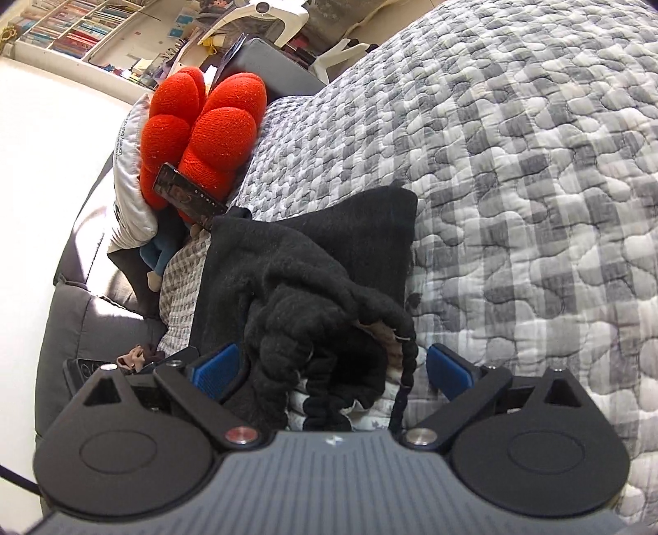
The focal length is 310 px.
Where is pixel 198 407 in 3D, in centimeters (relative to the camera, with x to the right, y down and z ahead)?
(-3.3, 3.3, 6.6)

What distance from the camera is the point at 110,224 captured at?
0.79 meters

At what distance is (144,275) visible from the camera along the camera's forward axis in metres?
0.82

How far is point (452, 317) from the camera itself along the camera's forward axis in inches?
6.00

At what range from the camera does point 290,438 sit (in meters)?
0.05

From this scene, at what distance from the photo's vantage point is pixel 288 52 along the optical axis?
4.143 ft

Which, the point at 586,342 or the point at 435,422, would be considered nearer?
the point at 435,422

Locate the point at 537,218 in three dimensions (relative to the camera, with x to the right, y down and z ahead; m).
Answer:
(0.105, -0.028, 0.129)

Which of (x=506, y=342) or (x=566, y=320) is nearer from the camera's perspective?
(x=566, y=320)

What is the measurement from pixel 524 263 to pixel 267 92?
0.77 meters

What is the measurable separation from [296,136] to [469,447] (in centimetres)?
41.8

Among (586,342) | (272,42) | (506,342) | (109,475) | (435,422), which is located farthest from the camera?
(272,42)

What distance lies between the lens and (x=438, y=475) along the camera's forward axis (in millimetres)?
42

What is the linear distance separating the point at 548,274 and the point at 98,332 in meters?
1.03

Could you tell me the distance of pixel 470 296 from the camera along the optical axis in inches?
5.83

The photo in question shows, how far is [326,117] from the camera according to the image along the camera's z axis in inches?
13.82

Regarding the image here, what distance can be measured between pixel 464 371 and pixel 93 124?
1.65 metres

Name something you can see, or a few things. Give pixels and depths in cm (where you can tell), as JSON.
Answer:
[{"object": "black cord", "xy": [404, 370]}, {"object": "cushion", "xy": [206, 122], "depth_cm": 51.2}]
